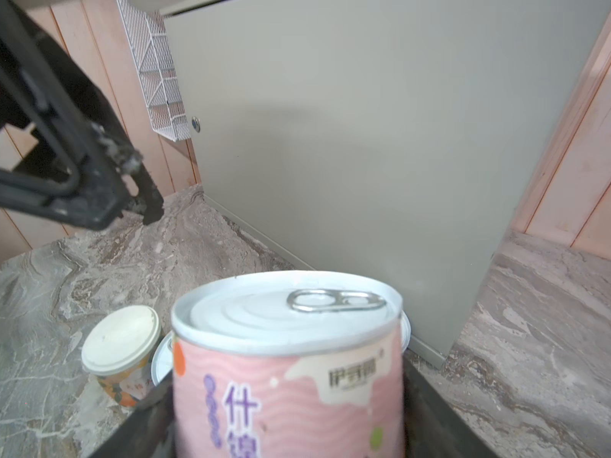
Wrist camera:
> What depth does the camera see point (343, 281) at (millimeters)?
Around 107 millimetres
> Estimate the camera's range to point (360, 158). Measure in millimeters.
Around 251 millimetres
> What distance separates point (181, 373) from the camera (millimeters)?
Around 60 millimetres
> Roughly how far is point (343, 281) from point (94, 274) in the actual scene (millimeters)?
Around 472 millimetres
